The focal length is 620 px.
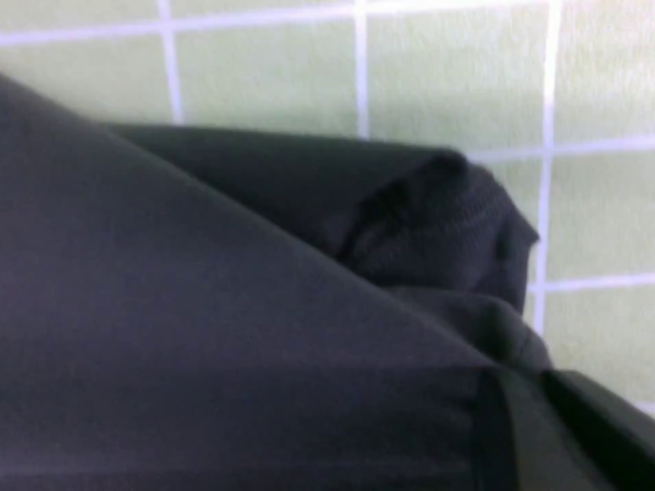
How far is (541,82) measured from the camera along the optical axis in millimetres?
151

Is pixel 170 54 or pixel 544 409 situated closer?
pixel 544 409

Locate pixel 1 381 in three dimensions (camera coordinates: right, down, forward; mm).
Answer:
(-77, 32, 143)

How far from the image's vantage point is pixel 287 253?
0.461 feet

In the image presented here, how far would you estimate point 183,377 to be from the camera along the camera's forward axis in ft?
0.462

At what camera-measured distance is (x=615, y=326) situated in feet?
0.551

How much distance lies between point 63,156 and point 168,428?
0.068 meters

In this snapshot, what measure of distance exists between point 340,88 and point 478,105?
0.111 ft

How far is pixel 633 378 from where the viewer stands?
0.172 m

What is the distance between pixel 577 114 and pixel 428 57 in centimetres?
3.9

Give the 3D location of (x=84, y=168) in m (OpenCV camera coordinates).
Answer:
(-0.056, -0.018, 0.139)

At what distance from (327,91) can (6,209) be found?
80 mm

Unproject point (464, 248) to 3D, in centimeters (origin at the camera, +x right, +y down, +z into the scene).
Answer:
(3.3, 0.1, 15.1)

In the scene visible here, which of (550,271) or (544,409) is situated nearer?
(544,409)

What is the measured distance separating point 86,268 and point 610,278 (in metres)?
0.132

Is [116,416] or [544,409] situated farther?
[116,416]

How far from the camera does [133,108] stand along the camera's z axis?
14.8cm

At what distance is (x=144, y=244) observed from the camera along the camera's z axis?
0.139 metres

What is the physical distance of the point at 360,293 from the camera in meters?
0.140

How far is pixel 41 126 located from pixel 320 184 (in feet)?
0.215

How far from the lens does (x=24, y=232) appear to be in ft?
0.458
